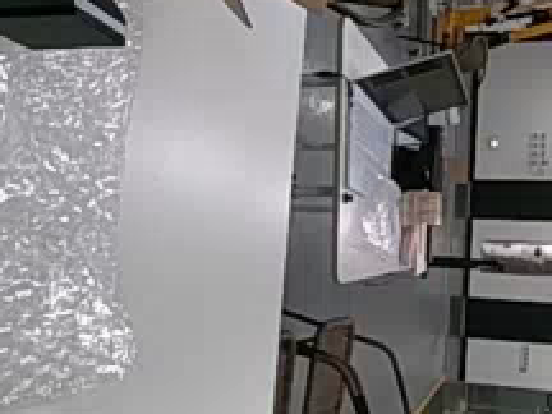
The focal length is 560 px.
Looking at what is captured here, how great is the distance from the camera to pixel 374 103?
1393 millimetres

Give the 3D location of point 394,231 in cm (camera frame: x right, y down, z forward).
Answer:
(35.6, 7.3, 162.2)

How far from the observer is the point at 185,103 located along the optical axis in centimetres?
51.4

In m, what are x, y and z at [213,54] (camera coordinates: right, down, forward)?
(-0.055, -0.143, 0.553)

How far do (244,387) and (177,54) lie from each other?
343mm

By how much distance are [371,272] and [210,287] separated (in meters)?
0.980

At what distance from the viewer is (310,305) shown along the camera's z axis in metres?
3.260

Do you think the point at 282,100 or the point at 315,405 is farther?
the point at 315,405

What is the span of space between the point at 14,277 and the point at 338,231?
917 millimetres

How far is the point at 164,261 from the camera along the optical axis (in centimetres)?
48.9

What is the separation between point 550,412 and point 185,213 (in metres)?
10.777

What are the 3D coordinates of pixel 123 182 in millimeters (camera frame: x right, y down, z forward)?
(-109, -17, 443)

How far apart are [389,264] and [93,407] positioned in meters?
1.291

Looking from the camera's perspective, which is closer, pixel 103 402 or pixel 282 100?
pixel 103 402

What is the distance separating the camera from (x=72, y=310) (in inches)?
14.84

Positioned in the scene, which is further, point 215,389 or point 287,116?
point 287,116

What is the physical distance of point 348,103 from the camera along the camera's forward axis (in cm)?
123.6

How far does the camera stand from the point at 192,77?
525 mm

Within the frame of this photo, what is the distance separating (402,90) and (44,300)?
3.674ft

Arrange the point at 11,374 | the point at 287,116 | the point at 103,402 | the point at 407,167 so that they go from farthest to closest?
the point at 407,167 → the point at 287,116 → the point at 103,402 → the point at 11,374

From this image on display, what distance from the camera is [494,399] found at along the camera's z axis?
970.6cm

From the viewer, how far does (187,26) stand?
0.516 metres

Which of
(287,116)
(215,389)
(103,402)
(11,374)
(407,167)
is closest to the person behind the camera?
(11,374)
